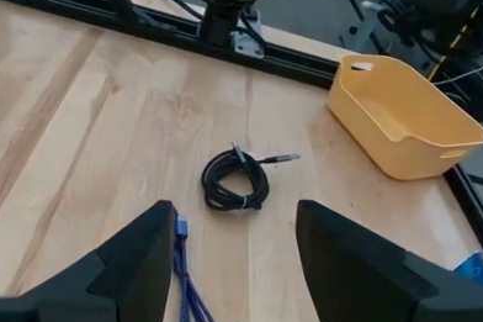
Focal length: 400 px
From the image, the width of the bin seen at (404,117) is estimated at 19.8 centimetres.
